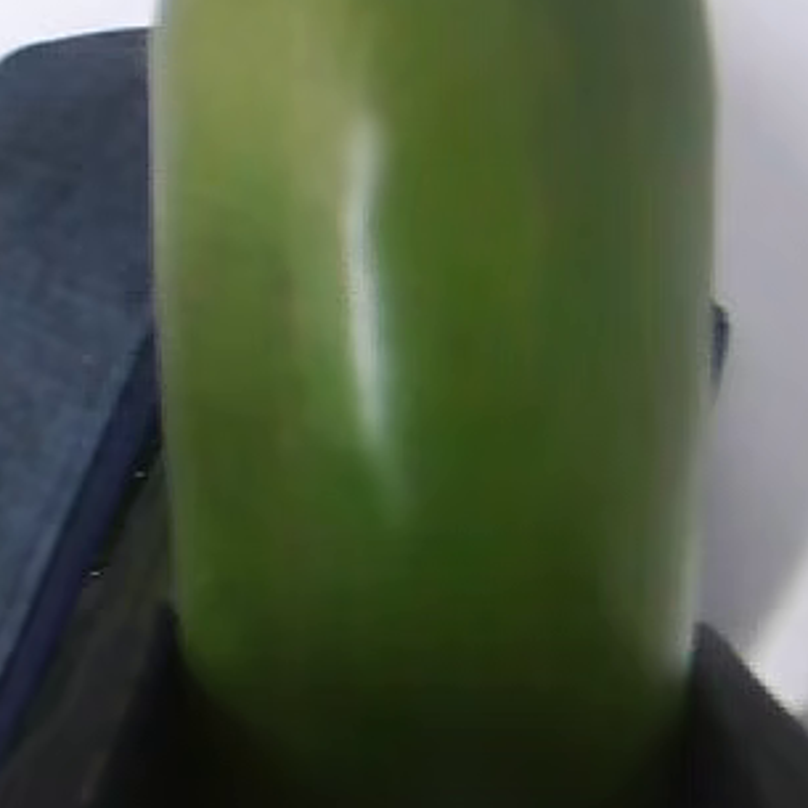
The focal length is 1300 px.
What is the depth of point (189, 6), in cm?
9.1
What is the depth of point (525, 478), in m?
0.088
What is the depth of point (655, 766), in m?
0.099
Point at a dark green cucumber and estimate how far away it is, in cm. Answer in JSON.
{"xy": [435, 139], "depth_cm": 8.2}
